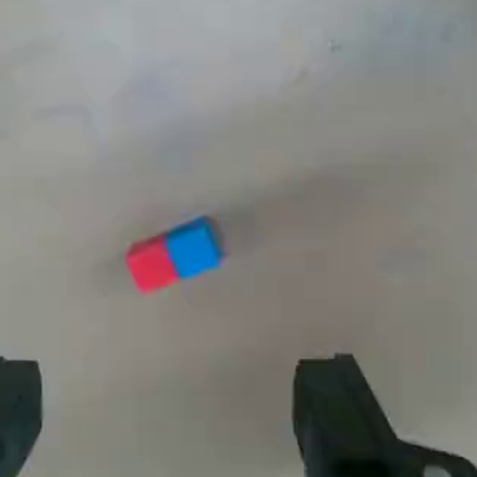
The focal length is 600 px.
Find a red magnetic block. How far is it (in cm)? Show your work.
Location: (149, 259)
Edges: (143, 243), (159, 288)
Span in pixels = sqrt((159 - 143)^2 + (288 - 243)^2) = 48 px
Real span: about 3.9 cm
Depth = focal length * real span / span in pixels = 600 * 3.9 / 48 = 48.8 cm
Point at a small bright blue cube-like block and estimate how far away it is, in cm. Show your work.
Location: (194, 243)
Edges: (185, 225), (203, 272)
Span in pixels = sqrt((203 - 185)^2 + (272 - 225)^2) = 50 px
Real span: about 4.1 cm
Depth = focal length * real span / span in pixels = 600 * 4.1 / 50 = 49.2 cm
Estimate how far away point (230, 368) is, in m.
0.55
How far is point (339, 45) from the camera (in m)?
0.49
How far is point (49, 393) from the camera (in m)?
0.55
